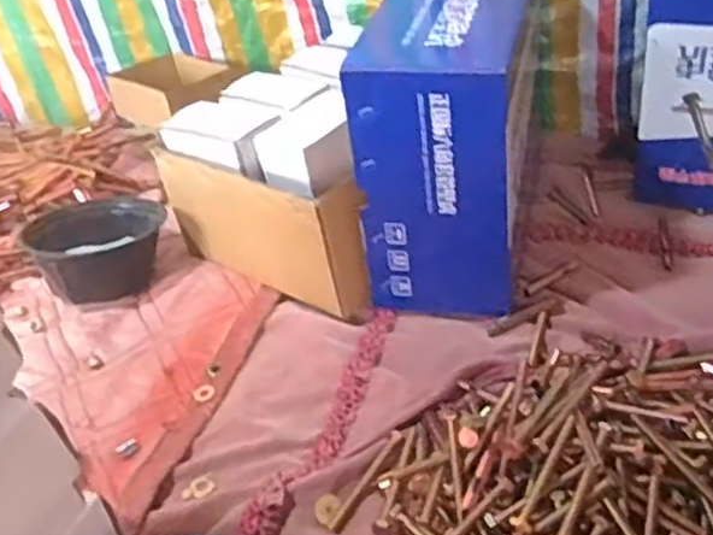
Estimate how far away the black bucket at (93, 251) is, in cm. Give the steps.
Endpoints: (20, 237), (159, 237)
Real size ~ 17.4 cm
Size in the image = 159 - 20 = 139 px
Focal length ~ 790 px
Distance = focal length * real size / size in the image = 790 * 17.4 / 139 = 98.9 cm
